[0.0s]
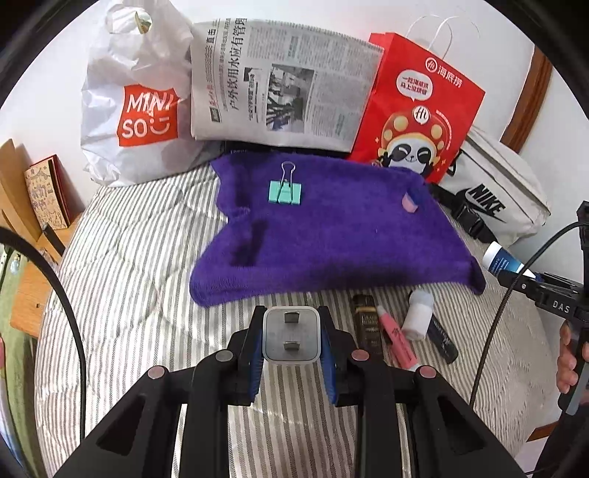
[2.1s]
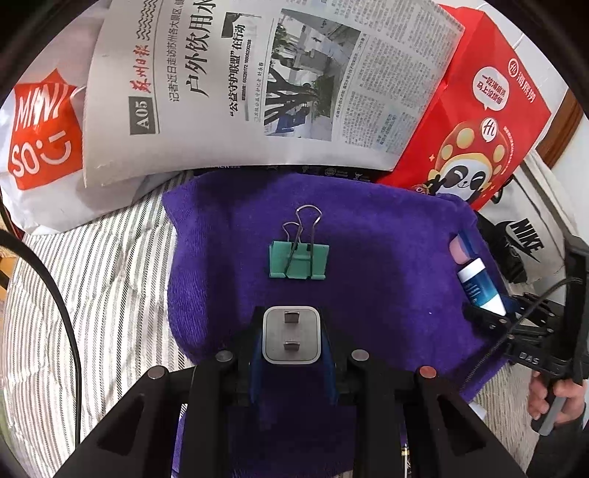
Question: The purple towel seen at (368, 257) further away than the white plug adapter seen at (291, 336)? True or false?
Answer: true

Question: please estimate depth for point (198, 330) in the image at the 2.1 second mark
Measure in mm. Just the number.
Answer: 103

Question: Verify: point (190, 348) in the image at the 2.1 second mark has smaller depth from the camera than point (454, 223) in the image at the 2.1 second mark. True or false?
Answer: true

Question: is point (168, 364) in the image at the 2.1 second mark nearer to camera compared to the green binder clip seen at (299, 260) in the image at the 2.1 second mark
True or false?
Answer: true

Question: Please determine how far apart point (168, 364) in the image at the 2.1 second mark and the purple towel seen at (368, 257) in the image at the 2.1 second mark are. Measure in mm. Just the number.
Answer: 181

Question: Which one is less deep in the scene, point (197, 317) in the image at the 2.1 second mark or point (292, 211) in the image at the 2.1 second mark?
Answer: point (197, 317) in the image at the 2.1 second mark

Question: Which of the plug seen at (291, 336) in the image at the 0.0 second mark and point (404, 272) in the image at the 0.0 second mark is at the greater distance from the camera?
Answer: point (404, 272) in the image at the 0.0 second mark

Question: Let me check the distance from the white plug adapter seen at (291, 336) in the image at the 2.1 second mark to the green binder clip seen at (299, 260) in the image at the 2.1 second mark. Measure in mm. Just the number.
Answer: 74

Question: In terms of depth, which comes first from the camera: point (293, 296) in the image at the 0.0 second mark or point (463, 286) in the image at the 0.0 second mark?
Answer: point (293, 296) in the image at the 0.0 second mark

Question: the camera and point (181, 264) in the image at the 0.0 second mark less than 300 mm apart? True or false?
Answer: true

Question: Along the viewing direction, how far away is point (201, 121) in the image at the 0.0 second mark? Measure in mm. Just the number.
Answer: 193

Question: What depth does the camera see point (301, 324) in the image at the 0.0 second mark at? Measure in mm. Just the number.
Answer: 96

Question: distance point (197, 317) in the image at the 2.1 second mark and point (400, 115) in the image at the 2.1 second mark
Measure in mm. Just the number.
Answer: 228

